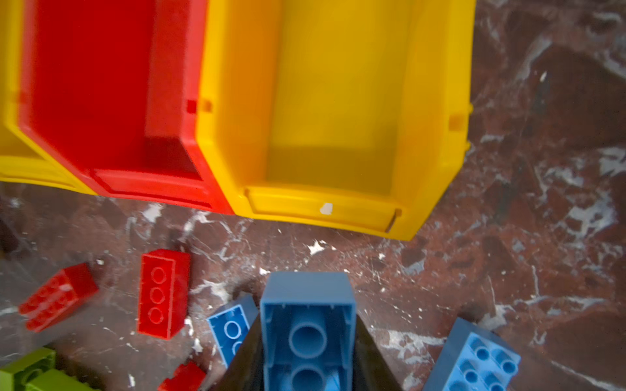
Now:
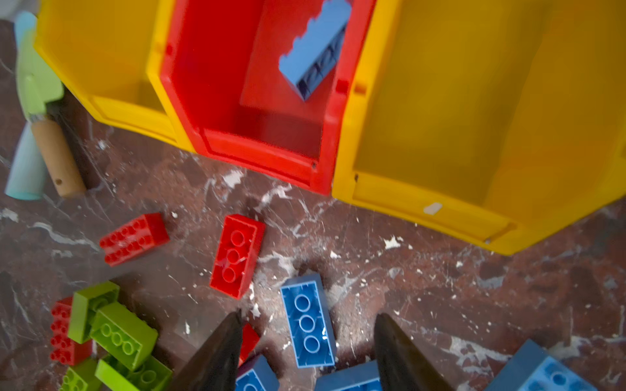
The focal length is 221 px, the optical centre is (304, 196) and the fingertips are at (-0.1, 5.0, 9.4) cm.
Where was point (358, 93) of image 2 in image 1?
[206, 109]
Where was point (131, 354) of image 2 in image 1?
out of view
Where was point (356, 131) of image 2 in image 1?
[215, 147]
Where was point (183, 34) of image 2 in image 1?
[37, 80]
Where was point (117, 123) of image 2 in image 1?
[16, 179]
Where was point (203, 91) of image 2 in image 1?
[86, 131]
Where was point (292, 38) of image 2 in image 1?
[183, 62]
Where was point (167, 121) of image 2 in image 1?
[54, 168]
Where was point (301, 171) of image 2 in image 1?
[199, 194]
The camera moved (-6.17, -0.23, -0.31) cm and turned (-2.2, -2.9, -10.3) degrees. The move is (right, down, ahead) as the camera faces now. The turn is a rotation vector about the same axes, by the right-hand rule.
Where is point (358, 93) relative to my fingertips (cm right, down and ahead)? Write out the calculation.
In image 1: (206, 109)
Lens distortion: small
With the camera's turn undone = (206, 109) rotated by (2.2, 2.9, 10.3) degrees = (235, 86)
Disparity in x = 235 − 358 = -123 px
Pixels from centre = 235 − 304 = -69 px
Depth = (focal length × move right − pixels from centre × move ahead) / disparity = (221 × (-6.17) − (-69) × (-0.31)) / (-123) = (-1363.57 − 21.39) / (-123) = -1384.96 / (-123) = 11.3 cm
Right of the camera ≈ 2.7 cm
Down from the camera ≈ -4.9 cm
From the fingertips = (right, down, depth) − fingertips = (2.7, -4.9, 11.3) − (-0.1, 5.0, 9.4) = (2.8, -9.9, 1.9) cm
Between the fingers? no
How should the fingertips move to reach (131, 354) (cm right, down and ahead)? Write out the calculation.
In image 1: out of view, so can't triangulate
Depth ≈ 23.0 cm
Right of the camera ≈ -18.1 cm
Down from the camera ≈ 15.4 cm
From the fingertips = (right, down, depth) − fingertips = (-18.1, 15.4, 23.0) − (-0.1, 5.0, 9.4) = (-18.0, 10.4, 13.6) cm
Between the fingers? no
